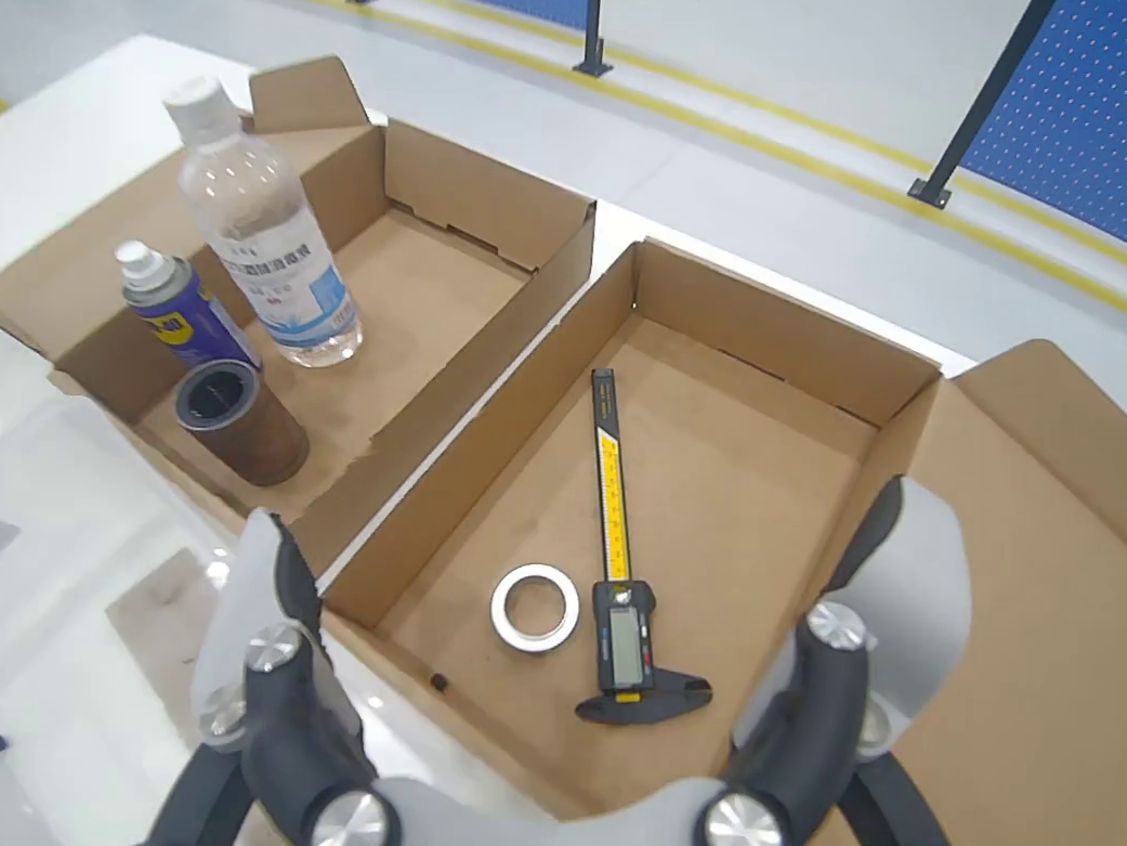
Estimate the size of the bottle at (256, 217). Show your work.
Actual span ≈ 18.0 cm
Edges: (189, 82), (330, 364)
Apparent span = √((330 - 189)² + (364 - 82)²) = 315 px
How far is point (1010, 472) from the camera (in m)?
0.292
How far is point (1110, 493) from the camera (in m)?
0.297
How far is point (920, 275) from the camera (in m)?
1.580
